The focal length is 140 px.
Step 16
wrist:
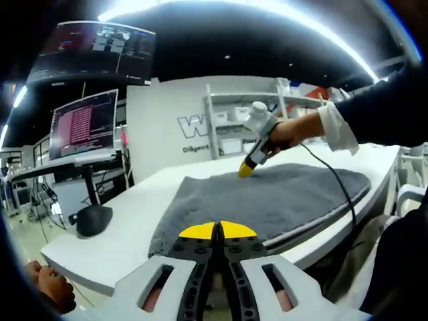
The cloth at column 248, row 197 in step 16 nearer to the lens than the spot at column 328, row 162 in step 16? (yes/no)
Yes.
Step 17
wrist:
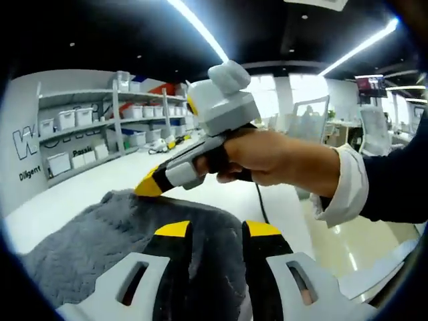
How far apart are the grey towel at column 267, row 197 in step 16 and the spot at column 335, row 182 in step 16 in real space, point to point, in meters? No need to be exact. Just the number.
0.14
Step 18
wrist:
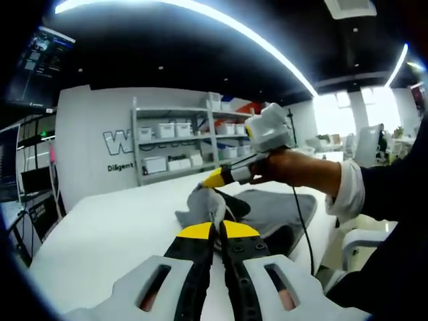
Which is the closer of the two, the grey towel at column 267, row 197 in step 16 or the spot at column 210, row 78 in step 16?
grey towel at column 267, row 197 in step 16
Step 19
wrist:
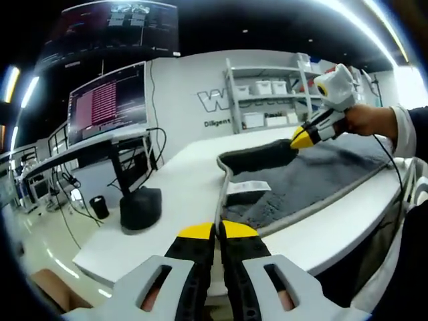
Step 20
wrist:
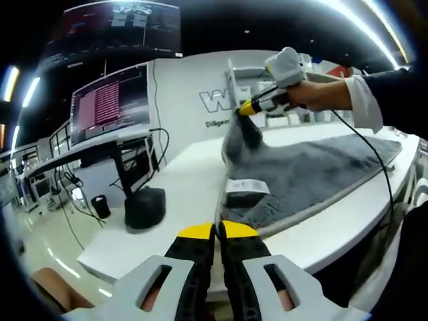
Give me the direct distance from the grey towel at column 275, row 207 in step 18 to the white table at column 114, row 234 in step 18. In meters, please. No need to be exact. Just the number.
0.49
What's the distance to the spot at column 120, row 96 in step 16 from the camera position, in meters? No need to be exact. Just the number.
2.60
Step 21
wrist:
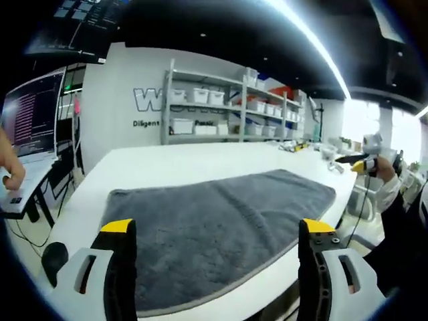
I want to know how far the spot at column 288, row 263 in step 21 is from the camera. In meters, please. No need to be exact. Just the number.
0.17
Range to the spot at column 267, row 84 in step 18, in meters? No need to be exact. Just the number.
3.61
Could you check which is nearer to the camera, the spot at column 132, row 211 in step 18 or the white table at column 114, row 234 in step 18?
white table at column 114, row 234 in step 18
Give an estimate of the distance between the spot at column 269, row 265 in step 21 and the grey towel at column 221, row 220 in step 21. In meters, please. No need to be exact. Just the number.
0.14
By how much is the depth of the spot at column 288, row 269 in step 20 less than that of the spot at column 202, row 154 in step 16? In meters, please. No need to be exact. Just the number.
2.91
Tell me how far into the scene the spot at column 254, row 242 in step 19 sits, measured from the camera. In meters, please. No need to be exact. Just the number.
0.07
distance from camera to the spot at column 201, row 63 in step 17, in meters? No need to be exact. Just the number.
3.52
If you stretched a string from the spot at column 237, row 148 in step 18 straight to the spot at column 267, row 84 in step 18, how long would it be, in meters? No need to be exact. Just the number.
2.20
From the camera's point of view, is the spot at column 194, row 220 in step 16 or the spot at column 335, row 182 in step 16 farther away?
spot at column 335, row 182 in step 16
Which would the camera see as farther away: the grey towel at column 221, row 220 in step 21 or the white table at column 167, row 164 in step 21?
white table
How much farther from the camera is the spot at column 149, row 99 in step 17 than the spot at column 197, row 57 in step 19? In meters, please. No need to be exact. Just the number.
0.54
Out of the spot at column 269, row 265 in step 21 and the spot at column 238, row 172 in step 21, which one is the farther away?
spot at column 238, row 172 in step 21
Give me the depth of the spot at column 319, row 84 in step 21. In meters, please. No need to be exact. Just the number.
3.33
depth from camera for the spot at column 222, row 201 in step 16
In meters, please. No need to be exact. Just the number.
0.21
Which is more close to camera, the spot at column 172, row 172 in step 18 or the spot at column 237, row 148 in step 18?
spot at column 172, row 172 in step 18
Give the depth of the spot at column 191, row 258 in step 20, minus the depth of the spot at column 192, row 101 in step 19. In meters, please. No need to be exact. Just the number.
-2.63
